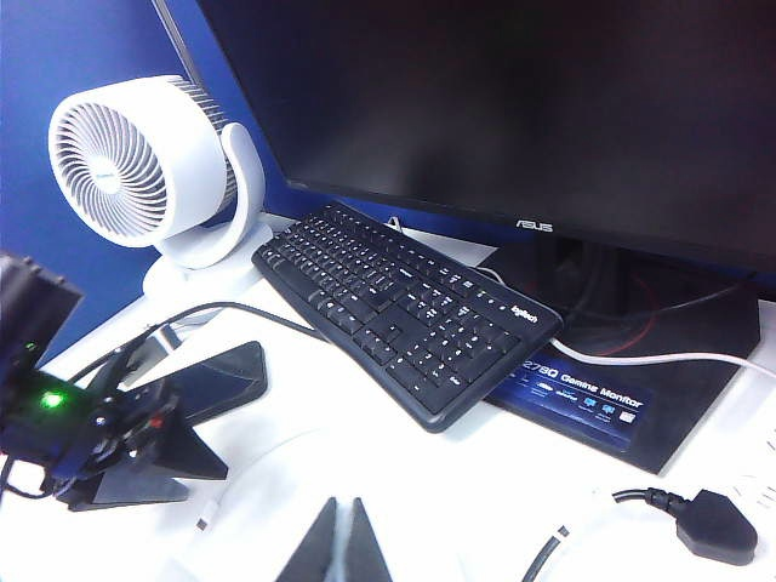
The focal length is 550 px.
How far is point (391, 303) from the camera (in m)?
0.561
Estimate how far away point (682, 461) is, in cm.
38.3
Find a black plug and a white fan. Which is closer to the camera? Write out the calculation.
Black plug: pixel (714, 524), depth ≈ 31.0 cm
White fan: pixel (159, 165), depth ≈ 66.2 cm
Compare the depths: 31.0 < 66.2
Answer: black plug
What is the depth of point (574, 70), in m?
0.307
